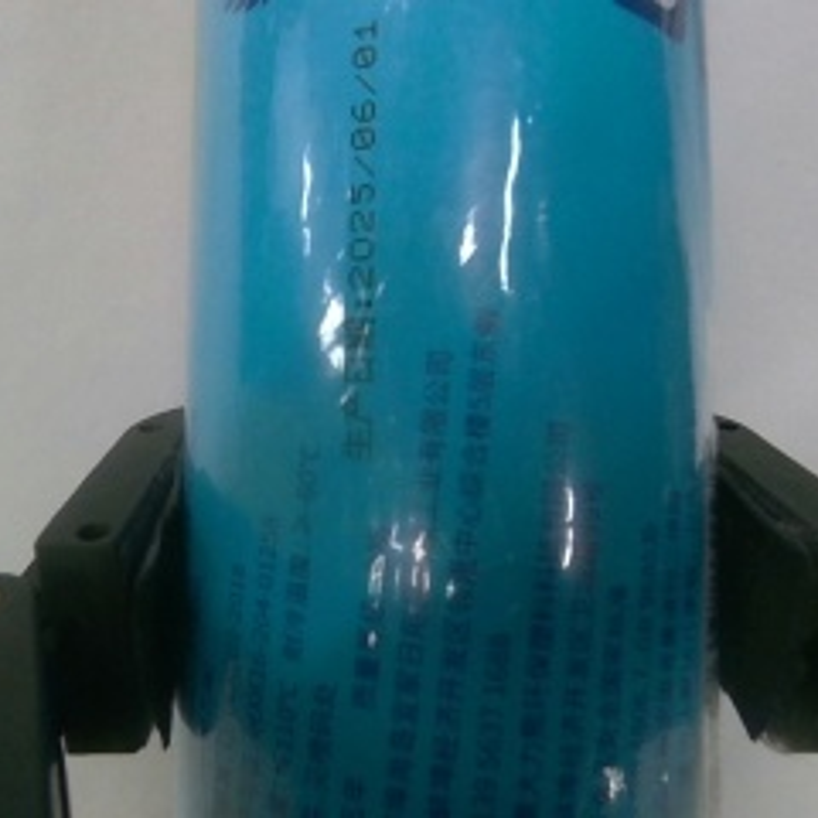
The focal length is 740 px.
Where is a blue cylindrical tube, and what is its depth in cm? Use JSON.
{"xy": [451, 448], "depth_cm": 6.3}
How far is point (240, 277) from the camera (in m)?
0.070
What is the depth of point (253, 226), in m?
0.070
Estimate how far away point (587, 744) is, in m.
0.063
